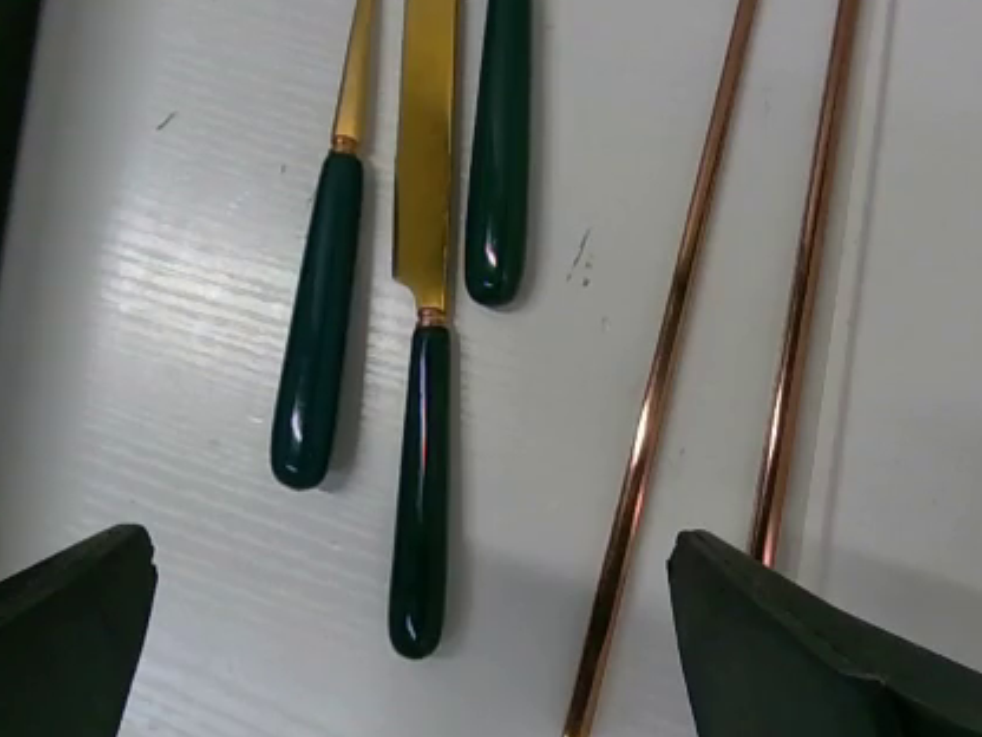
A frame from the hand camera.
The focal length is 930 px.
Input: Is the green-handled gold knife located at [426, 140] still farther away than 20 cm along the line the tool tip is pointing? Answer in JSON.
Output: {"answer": false}
